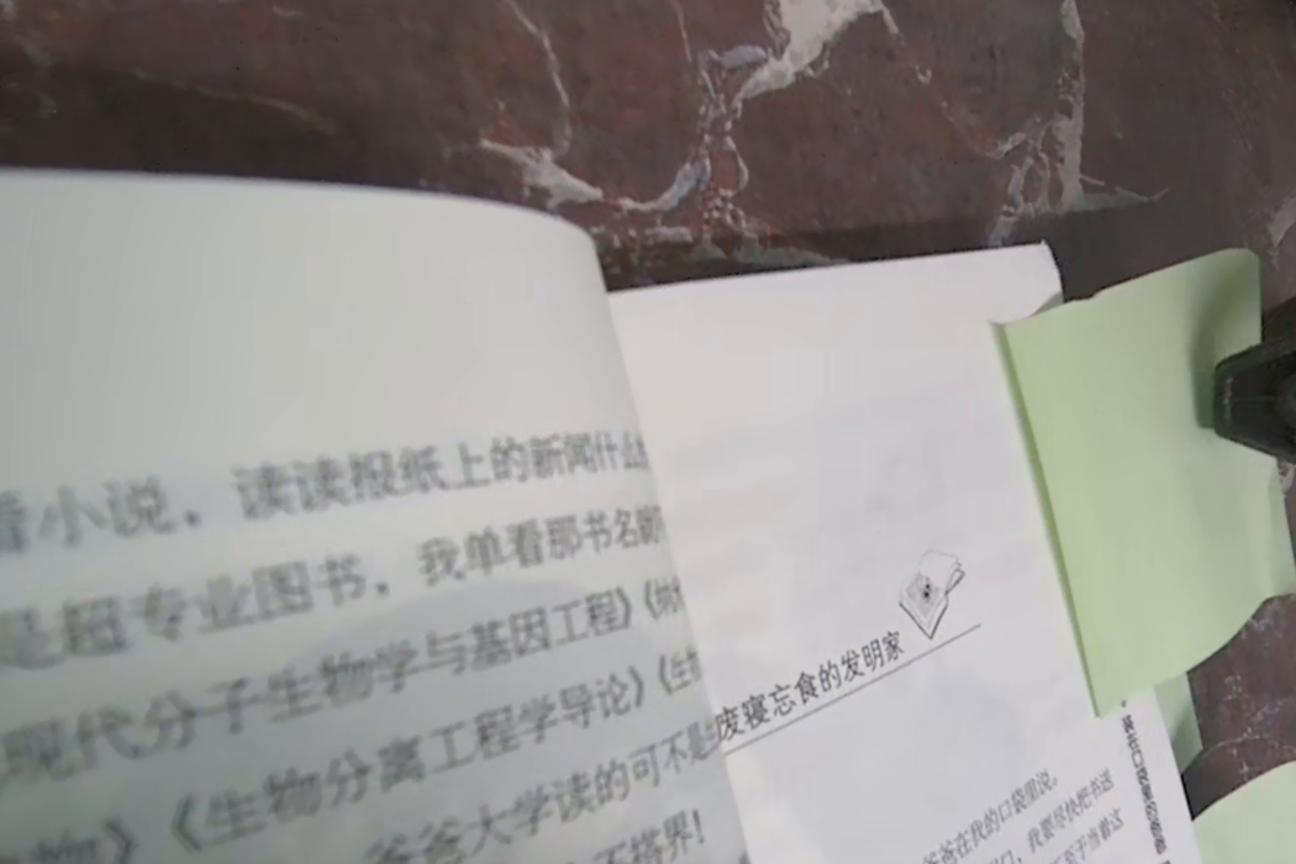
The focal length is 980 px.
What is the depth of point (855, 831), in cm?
15.5
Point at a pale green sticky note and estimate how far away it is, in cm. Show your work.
Position in the image: (1165, 507)
Opposite edges: (1125, 284), (1216, 648)
Span in pixels = √((1216 − 1125)² + (648 − 284)²) = 375 px
True span ≈ 7.9 cm
Depth = focal length × true span ÷ span in pixels = 980 × 7.9 ÷ 375 = 20.6 cm
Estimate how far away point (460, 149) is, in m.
0.14
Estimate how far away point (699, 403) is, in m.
0.14
